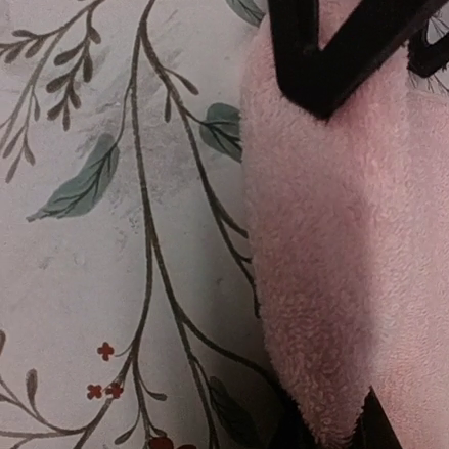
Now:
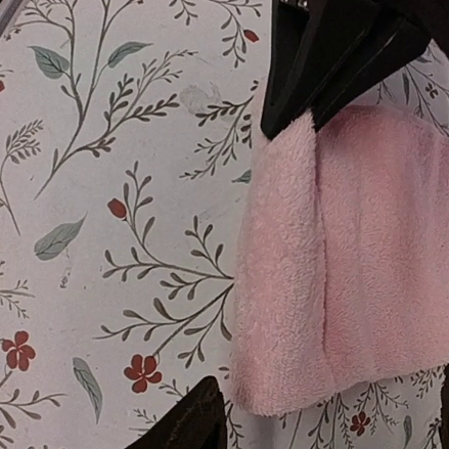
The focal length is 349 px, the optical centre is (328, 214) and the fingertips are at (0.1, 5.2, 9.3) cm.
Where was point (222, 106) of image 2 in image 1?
[12, 43]
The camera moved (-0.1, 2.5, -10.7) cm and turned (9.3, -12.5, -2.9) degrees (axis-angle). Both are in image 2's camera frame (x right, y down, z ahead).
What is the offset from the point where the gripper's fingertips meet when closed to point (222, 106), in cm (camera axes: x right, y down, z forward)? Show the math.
Match in image 1: (12, 43)
Lens distortion: too large to triangulate
Depth by eye ≈ 18.0 cm
Right of the camera ≈ -5.9 cm
Down from the camera ≈ -5.9 cm
From the fingertips = (right, down, depth) - fingertips = (-5.9, -5.9, 18.0) - (0.1, 5.2, 9.3) = (-6.0, -11.1, 8.7) cm
Between the fingers? no
